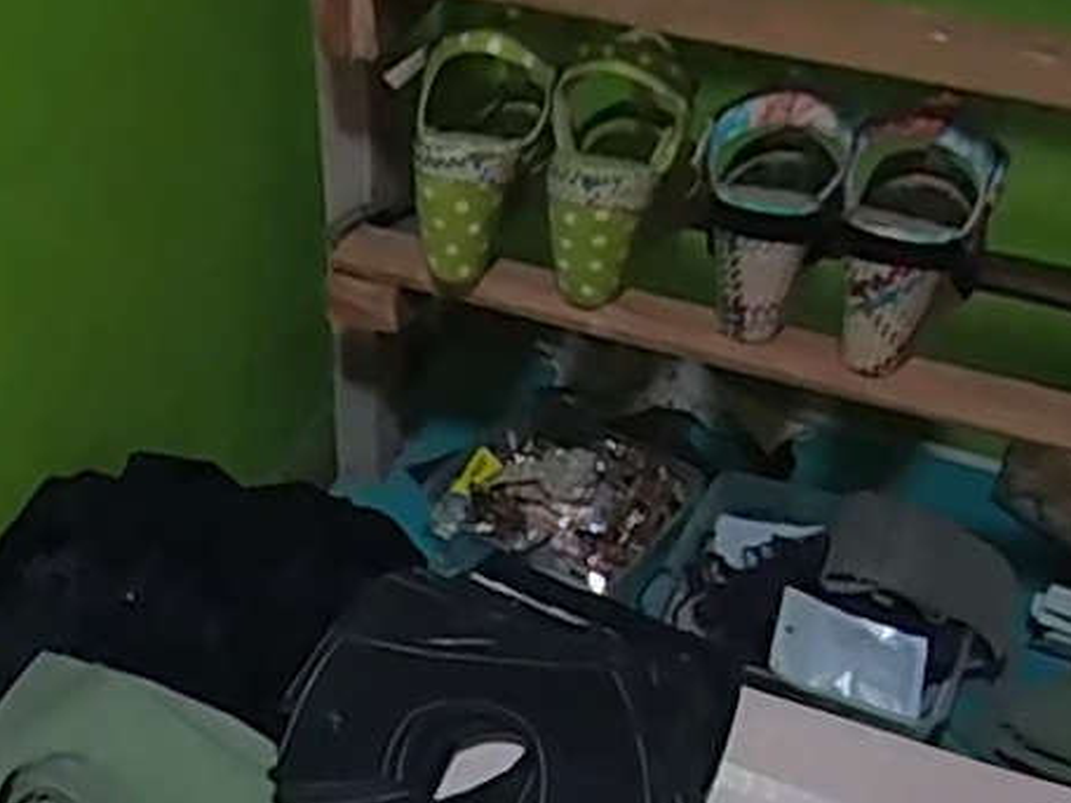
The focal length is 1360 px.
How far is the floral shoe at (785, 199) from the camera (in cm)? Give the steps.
Opposite edges: (794, 86), (737, 340)
Actual span across the line of sight ~ 14.7 cm
Span in pixels = sqrt((794 - 737)**2 + (340 - 86)**2) = 260 px
Depth = focal length * actual span / span in pixels = 1360 * 14.7 / 260 = 76.9 cm
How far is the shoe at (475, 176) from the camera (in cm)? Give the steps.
Opposite edges: (496, 30), (451, 293)
Actual span across the line of sight ~ 15.7 cm
Span in pixels = sqrt((496 - 451)**2 + (293 - 30)**2) = 267 px
Depth = focal length * actual span / span in pixels = 1360 * 15.7 / 267 = 80.0 cm
